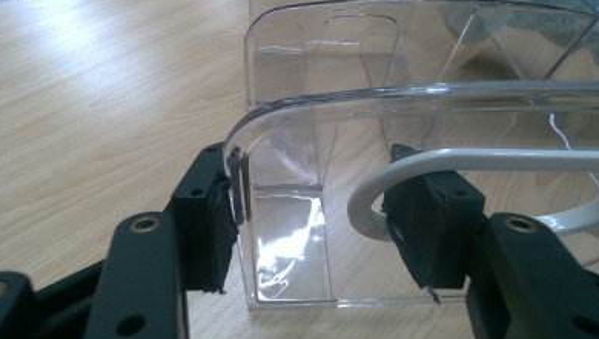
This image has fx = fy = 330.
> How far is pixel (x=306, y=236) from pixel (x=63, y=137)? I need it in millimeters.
My estimate is 192mm.
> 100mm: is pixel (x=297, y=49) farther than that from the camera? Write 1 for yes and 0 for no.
1
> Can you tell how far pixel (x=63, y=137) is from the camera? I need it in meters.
Roughly 0.239m.
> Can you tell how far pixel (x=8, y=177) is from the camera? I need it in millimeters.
About 215mm from the camera.
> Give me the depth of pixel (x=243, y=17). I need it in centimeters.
Roughly 35.1cm from the viewpoint.
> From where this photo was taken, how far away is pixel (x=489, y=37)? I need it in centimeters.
Roughly 28.9cm from the viewpoint.
